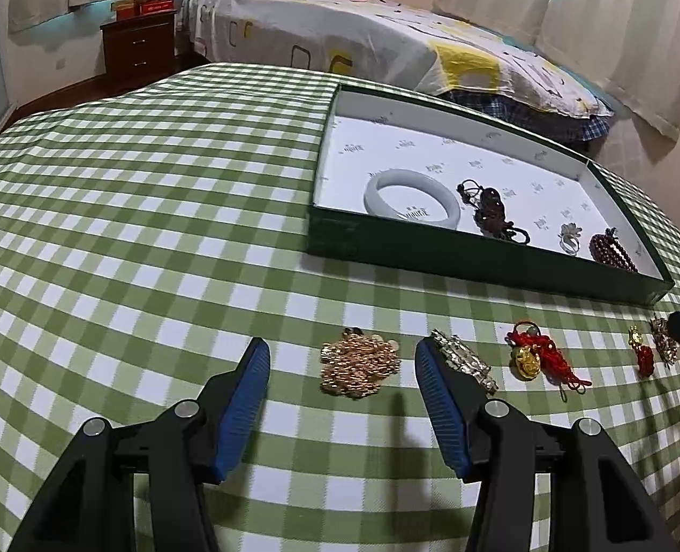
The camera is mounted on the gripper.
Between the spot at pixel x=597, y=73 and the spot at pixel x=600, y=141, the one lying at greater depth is the spot at pixel x=600, y=141.
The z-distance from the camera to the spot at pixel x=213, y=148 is 24.4 centimetres.
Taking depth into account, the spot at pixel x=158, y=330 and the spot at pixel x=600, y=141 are 195.3 centimetres apart.
